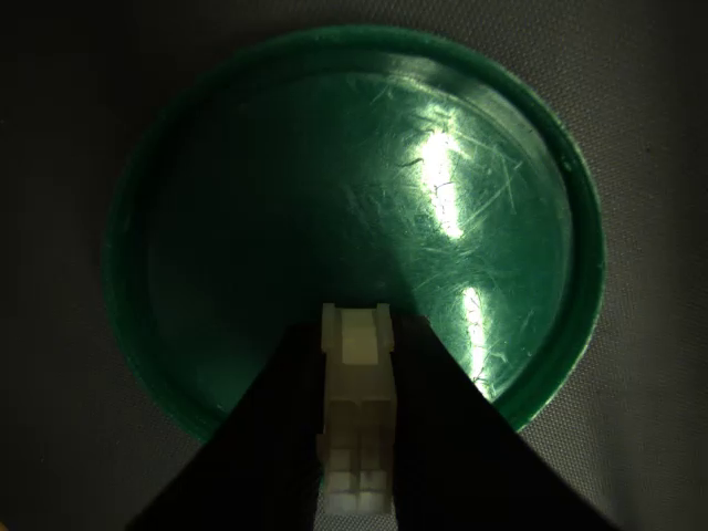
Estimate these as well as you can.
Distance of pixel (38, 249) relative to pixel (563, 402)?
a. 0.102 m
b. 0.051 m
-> a.
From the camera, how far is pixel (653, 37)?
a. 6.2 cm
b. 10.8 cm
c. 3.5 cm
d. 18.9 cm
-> b.
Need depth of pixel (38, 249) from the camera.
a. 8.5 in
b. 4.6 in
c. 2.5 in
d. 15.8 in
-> b.
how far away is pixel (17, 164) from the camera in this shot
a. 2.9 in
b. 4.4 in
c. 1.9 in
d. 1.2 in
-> b.
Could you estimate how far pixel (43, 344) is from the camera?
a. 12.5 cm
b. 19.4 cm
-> a.
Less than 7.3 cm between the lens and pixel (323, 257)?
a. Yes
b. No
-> b.
